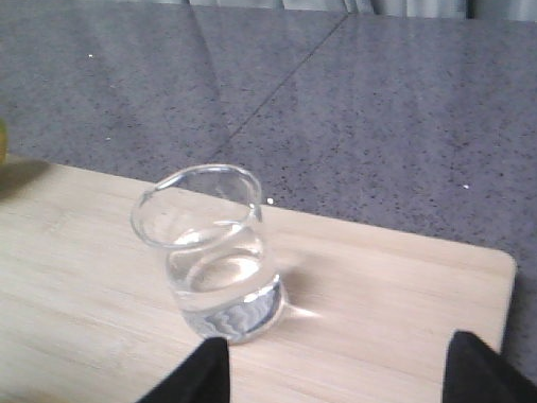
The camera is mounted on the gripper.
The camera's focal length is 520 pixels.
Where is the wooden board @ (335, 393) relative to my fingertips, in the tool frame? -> Left by 3 millimeters / down by 54 millimeters / forward by 61 millimeters.
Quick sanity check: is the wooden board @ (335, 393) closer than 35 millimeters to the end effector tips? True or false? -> False.
